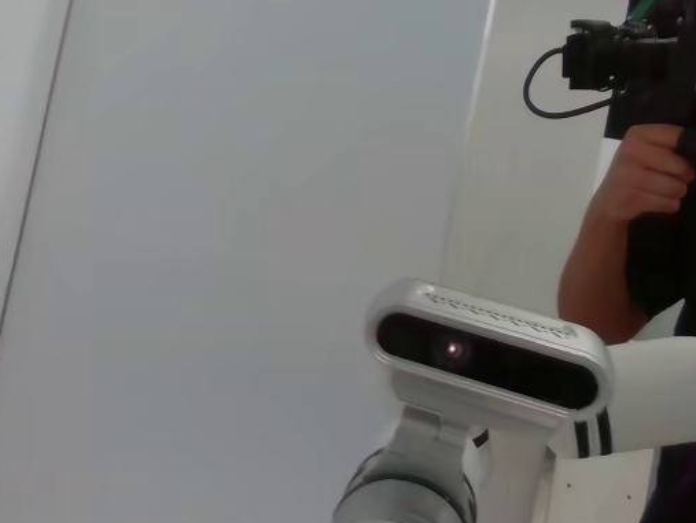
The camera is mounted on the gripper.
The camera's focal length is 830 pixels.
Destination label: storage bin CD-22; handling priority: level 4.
What is the depth value of the spot at (181,143)? No need to be exact.
=> The camera sees the spot at (181,143) at a depth of 78 cm.
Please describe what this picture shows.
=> The picture shows a silver, pill-shaped camera module with a dark front mounted on pale robotic hardware, with a large plain pale panel behind it and a partly visible person beside a black device with a cable at the right.
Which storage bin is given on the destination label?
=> Storage bin CD-22.
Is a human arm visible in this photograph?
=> Yes, a bare arm is visible on the right side of the photograph.
